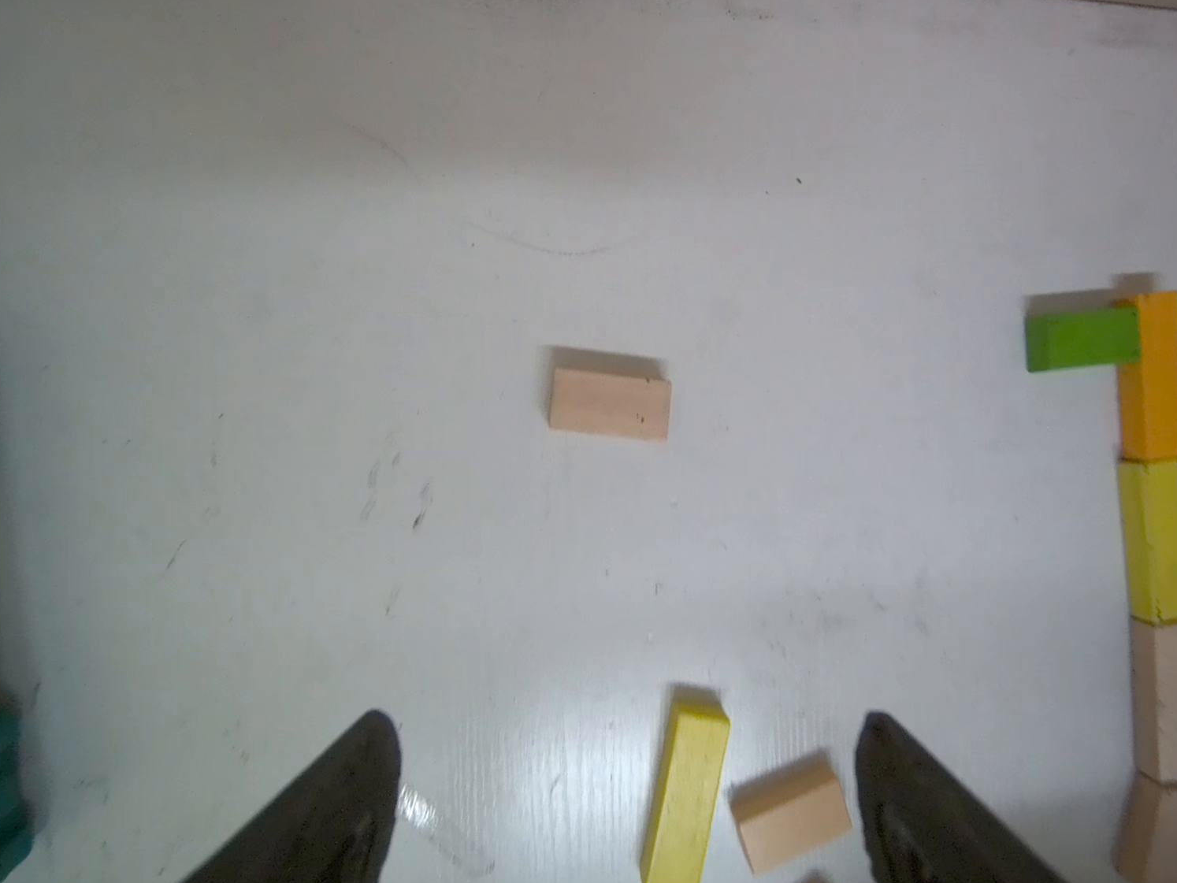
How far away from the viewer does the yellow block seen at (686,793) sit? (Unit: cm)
That's 26.6 centimeters.
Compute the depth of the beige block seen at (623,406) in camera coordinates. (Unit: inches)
It's 10.1 inches away.
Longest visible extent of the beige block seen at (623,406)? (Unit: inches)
2.3 inches, roughly.
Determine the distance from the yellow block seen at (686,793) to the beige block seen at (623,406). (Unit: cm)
Looks like 18.6 centimeters.
